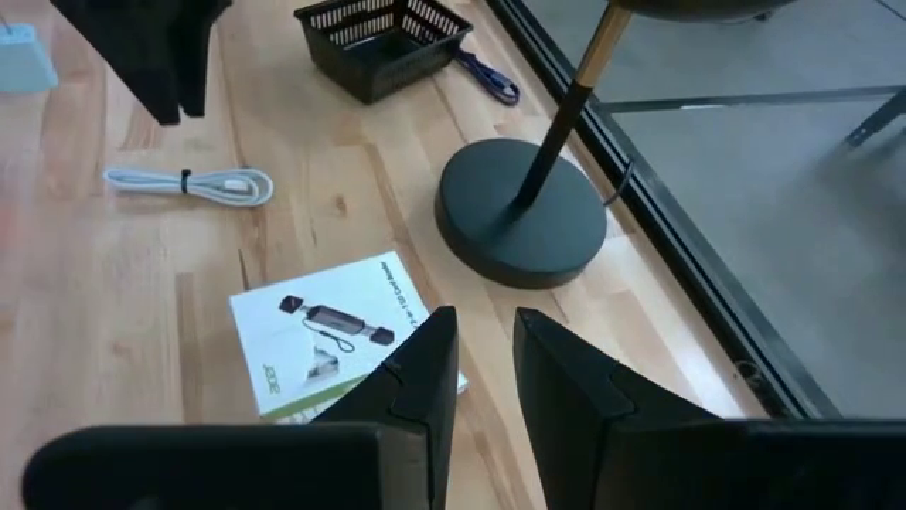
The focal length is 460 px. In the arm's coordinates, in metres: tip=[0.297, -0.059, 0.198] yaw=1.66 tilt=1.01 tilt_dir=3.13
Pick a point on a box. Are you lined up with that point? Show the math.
Box: pixel (326, 320)
Spot straight below the gripper: (410, 489)
Error right in the image: about -0.061 m
Error up in the image: about 0.089 m
Image right, in the arm's axes = (cos(yaw), sin(yaw)) = (cos(1.66), sin(1.66)) = (-0.089, 0.996)
Image up, in the arm's axes = (-sin(yaw), cos(yaw)) = (-0.996, -0.089)
Move = error right * image right + error up * image up = -0.061 * (-0.089, 0.996) + 0.089 * (-0.996, -0.089) = (-0.083, -0.069) m
New position = tip + move = (0.297, -0.059) + (-0.083, -0.069) = (0.214, -0.128) m
Distance to move = sqrt((-0.083)^2 + (-0.069)^2) = 0.108 m
Lined up (within 0.02 m)? 0.108 >= 0.02, so no
